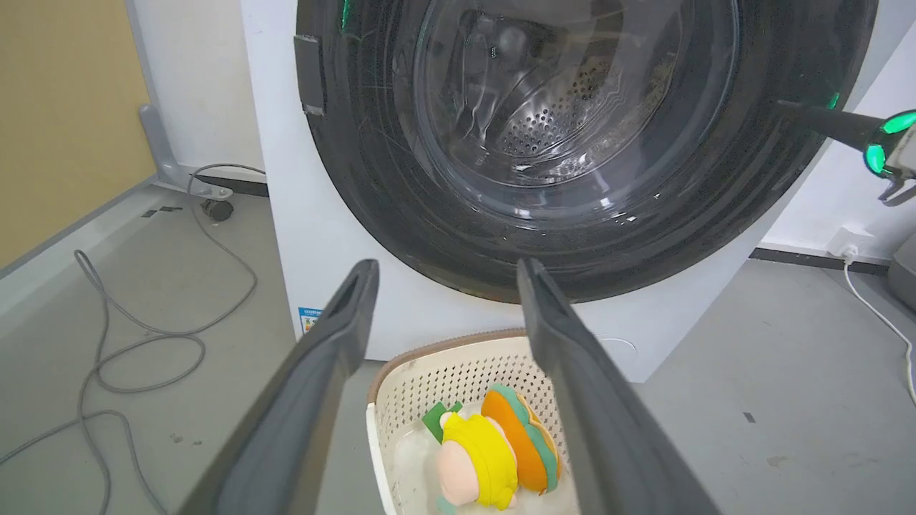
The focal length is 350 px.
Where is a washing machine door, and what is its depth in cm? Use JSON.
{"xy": [401, 215], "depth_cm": 38.9}
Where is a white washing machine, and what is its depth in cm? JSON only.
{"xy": [286, 215], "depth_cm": 42.2}
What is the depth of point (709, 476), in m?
0.534
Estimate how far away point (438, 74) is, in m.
0.354
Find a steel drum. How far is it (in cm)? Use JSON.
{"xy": [565, 107], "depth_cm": 40.3}
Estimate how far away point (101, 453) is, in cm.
45.3
